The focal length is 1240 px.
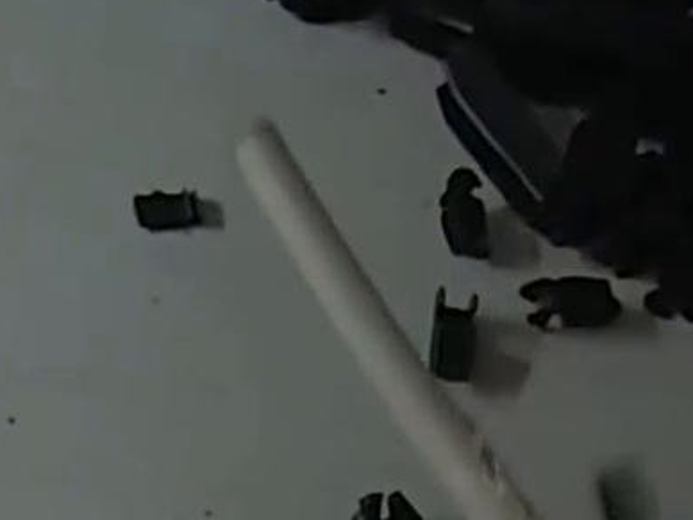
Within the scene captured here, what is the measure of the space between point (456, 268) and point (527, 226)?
0.106 ft

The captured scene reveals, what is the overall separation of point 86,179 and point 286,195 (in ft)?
0.39

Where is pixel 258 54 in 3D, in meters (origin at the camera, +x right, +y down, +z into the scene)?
(-0.031, -0.071, 0.432)

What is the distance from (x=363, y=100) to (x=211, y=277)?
0.10 m

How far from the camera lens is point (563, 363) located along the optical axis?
381 millimetres

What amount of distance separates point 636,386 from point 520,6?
0.15m

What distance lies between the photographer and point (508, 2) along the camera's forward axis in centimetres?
45.6

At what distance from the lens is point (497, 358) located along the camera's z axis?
37.6 cm

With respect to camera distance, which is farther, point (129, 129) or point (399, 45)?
point (399, 45)

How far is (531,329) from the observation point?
0.39 metres

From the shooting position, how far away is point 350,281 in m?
0.29

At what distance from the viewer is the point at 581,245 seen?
40.5cm

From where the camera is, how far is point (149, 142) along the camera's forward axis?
0.40m

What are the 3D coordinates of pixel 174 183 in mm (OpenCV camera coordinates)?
(-54, -24, 390)

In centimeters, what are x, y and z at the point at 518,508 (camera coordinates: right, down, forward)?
(3.6, 5.2, 27.0)

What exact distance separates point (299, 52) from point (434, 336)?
12.2 cm

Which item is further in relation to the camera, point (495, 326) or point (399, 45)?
point (399, 45)

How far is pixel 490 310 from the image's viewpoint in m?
0.38

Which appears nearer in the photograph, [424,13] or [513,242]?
[513,242]

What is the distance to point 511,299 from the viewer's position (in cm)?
38.6

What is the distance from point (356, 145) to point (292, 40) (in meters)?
0.05
